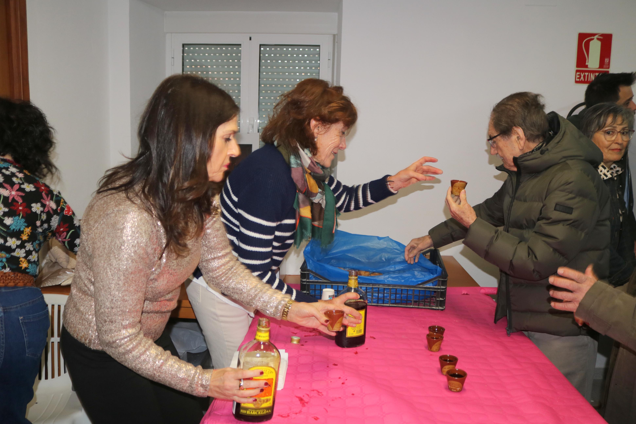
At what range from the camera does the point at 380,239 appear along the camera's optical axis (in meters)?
2.26

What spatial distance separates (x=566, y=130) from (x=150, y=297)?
156 centimetres

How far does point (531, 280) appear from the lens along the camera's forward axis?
1.66 metres

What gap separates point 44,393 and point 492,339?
6.29 feet

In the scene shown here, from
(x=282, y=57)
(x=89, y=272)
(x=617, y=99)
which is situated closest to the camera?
(x=89, y=272)

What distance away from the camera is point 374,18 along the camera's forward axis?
315cm

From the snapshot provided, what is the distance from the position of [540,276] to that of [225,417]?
3.79 ft

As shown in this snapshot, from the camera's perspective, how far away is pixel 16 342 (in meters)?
1.77

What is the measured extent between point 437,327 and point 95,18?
2976mm

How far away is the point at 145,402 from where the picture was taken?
1.27m

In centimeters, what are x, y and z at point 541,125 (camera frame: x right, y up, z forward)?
(85, 33, 175)

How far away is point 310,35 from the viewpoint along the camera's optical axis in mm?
3549

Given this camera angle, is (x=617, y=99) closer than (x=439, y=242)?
No

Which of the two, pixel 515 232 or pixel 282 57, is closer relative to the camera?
pixel 515 232

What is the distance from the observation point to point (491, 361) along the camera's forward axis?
4.88 feet

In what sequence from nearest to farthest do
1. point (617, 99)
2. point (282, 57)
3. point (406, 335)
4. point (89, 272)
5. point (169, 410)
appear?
1. point (89, 272)
2. point (169, 410)
3. point (406, 335)
4. point (617, 99)
5. point (282, 57)

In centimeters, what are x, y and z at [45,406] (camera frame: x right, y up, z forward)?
(-116, -83, 196)

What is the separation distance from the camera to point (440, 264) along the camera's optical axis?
205 cm

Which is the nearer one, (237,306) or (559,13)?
(237,306)

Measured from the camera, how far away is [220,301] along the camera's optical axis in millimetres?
1693

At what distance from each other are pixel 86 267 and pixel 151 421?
1.54ft

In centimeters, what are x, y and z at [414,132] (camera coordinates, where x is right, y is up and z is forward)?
(68, 56, 325)

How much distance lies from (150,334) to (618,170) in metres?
2.55
